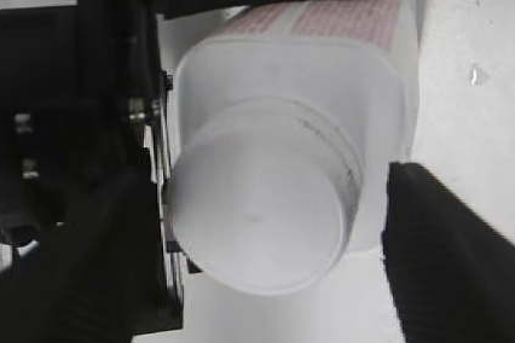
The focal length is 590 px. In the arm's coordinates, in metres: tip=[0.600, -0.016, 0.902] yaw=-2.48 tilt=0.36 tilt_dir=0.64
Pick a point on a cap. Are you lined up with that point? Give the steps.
Cap: at (261, 215)
Going straight down, the gripper lands at: (269, 208)
Offset right in the picture: about 0.002 m
Offset up in the picture: about 0.006 m
Picture right, in the arm's axes = (cos(yaw), sin(yaw)) = (cos(-2.48), sin(-2.48)) = (-0.789, -0.614)
Picture up, in the arm's axes = (-sin(yaw), cos(yaw)) = (0.614, -0.789)
Move = offset right * picture right + offset up * picture up = 0.002 * (-0.789, -0.614) + 0.006 * (0.614, -0.789) = (0.002, -0.006) m
New position = tip + move = (0.600, -0.016) + (0.002, -0.006) = (0.602, -0.022) m
Distance to move = sqrt(0.002^2 + (-0.006)^2) = 0.006 m
Lined up (within 0.02 m)? 0.006 < 0.02, so yes
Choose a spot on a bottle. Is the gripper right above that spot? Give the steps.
Bottle: at (296, 96)
Going straight down, the gripper lands at: (269, 208)
Offset right in the picture: about 0.004 m
Offset up in the picture: about 0.023 m
Picture right, in the arm's axes = (cos(yaw), sin(yaw)) = (cos(-2.48), sin(-2.48)) = (-0.789, -0.614)
Picture up, in the arm's axes = (-sin(yaw), cos(yaw)) = (0.614, -0.789)
Move = offset right * picture right + offset up * picture up = 0.004 * (-0.789, -0.614) + 0.023 * (0.614, -0.789) = (0.011, -0.021) m
New position = tip + move = (0.600, -0.016) + (0.011, -0.021) = (0.611, -0.037) m
Distance to move = sqrt(0.011^2 + (-0.021)^2) = 0.024 m
Lined up (within 0.02 m)? 0.024 >= 0.02, so no
